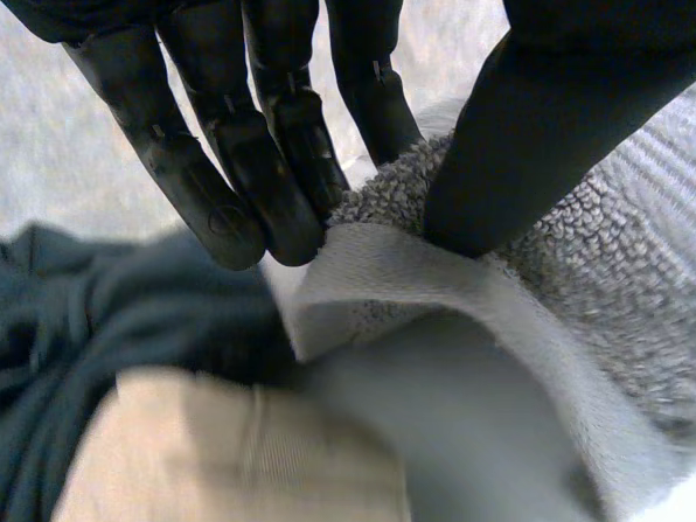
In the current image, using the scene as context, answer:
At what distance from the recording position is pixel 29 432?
0.488ft

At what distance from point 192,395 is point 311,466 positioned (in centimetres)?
3.2

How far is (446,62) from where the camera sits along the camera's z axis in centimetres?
61.3

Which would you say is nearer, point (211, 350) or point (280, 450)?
point (280, 450)

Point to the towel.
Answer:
[627, 303]

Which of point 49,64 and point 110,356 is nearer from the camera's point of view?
point 110,356

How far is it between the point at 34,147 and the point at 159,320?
17.22 inches

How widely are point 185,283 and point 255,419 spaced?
10.6 centimetres

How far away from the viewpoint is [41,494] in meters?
0.132

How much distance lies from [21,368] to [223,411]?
0.402ft

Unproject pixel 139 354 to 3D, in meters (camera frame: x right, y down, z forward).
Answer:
(-0.070, 0.031, 0.152)

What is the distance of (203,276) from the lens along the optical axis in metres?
0.191

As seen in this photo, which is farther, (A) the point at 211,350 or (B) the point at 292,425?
(A) the point at 211,350

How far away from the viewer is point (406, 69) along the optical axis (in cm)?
60.3

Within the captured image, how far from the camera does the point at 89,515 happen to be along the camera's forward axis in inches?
4.39

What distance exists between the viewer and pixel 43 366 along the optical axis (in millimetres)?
174

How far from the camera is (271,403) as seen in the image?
0.349 feet

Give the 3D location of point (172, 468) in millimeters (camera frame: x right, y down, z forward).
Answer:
(-38, 45, 97)
